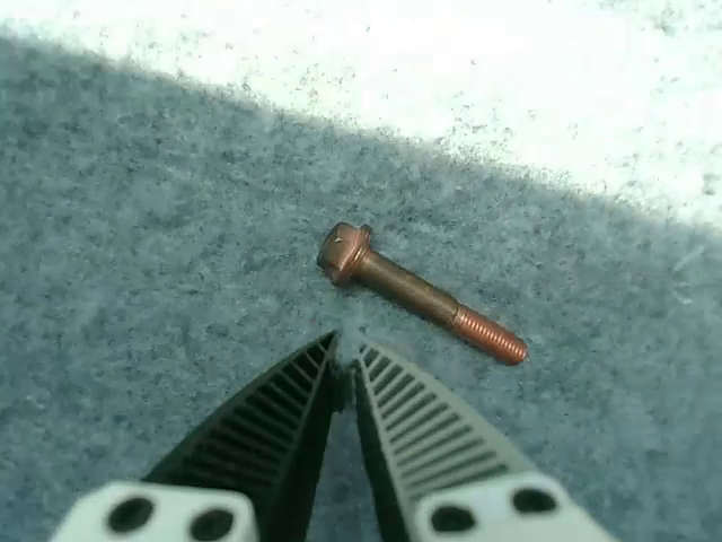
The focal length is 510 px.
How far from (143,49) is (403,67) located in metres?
0.074

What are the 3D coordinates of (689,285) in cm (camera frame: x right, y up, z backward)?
(10.8, -0.5, -16.8)

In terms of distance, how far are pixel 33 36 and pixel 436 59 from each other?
0.378ft

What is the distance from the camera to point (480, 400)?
177 mm

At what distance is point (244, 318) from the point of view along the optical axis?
167mm

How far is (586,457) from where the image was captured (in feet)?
0.604

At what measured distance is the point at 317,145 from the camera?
0.153 m

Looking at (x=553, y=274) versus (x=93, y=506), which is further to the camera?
(x=553, y=274)

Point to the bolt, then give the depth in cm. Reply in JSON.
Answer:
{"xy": [416, 291], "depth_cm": 15.9}

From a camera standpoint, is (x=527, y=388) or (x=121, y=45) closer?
(x=121, y=45)

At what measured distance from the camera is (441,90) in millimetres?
151

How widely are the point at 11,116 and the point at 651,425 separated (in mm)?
231

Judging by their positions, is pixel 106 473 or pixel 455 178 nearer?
pixel 455 178

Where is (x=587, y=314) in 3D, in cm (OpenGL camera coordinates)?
(7.5, -1.4, -17.0)

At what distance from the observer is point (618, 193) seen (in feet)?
0.523

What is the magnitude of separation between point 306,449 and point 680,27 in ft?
0.511

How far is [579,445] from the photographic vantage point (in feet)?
0.600

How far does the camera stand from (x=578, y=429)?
0.181 metres
